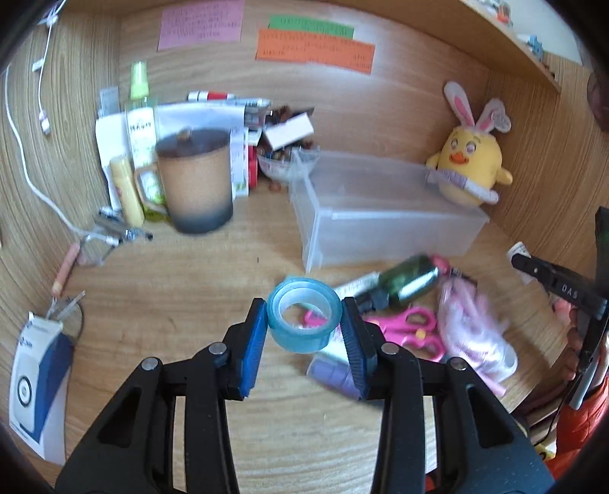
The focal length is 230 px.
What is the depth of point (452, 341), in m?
0.156
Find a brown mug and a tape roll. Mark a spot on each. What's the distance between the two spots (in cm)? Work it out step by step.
Brown mug: at (193, 167), depth ≈ 21.1 cm
Tape roll: at (295, 290), depth ≈ 12.3 cm
Difference in the image plane ≈ 15.1 cm
Depth difference = 21.1 - 12.3 = 8.8 cm
Total distance = √(difference in the image plane² + depth difference²) = √(15.1² + 8.8²) = 17.5 cm
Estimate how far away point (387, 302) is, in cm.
20.3
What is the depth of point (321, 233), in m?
0.216
